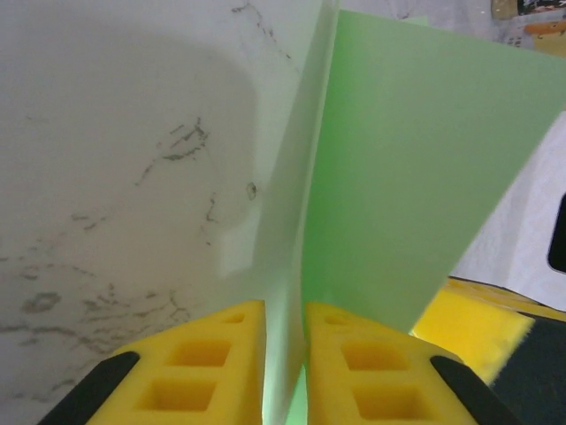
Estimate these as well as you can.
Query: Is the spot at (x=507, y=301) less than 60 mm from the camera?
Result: No.
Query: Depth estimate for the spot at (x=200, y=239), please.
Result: 92 mm.
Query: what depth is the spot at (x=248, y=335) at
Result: 71 mm.
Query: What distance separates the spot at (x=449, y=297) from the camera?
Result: 126 mm.
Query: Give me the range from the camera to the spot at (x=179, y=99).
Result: 79 mm.
